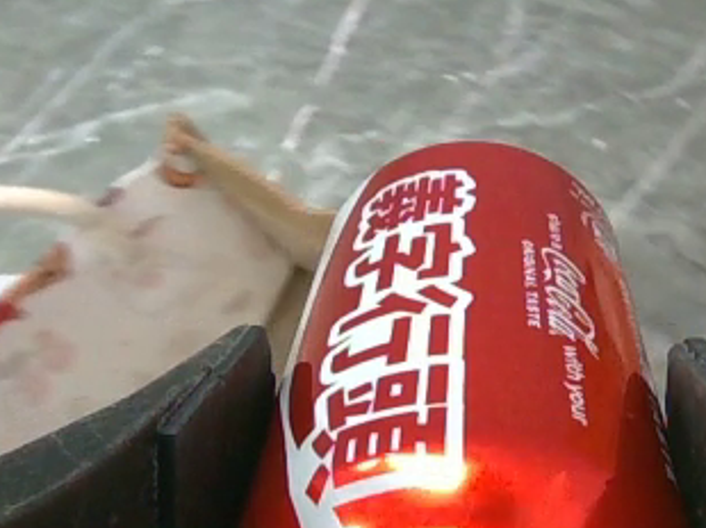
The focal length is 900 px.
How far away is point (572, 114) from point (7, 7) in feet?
1.121

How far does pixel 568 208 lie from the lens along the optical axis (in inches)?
6.16

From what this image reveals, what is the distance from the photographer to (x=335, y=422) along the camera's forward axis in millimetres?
116

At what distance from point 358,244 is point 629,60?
1.284 ft

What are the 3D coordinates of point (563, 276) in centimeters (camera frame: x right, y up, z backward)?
(3.3, -0.2, -13.7)

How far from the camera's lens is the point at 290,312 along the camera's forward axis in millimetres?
460

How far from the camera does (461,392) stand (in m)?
0.113

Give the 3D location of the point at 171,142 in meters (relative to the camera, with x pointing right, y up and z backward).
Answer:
(-0.063, 0.044, -0.334)

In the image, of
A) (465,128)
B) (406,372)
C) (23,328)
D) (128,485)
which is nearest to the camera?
(128,485)

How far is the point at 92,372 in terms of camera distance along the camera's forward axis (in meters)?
0.387

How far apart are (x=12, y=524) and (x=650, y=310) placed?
40.1 centimetres

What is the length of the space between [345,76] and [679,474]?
416 millimetres

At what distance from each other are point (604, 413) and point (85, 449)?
0.205ft

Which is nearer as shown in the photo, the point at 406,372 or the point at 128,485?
the point at 128,485

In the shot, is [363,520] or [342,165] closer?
[363,520]

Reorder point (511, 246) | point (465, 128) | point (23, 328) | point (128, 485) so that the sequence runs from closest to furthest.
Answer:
1. point (128, 485)
2. point (511, 246)
3. point (23, 328)
4. point (465, 128)

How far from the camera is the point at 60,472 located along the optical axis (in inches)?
3.71

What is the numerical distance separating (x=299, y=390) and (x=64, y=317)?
0.819 ft

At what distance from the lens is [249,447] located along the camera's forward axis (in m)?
0.133

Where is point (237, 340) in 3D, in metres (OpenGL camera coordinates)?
(-0.017, -0.011, -0.140)

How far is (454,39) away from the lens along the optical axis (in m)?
0.515

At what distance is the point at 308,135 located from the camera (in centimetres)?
50.6

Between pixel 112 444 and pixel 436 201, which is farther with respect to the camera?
pixel 436 201
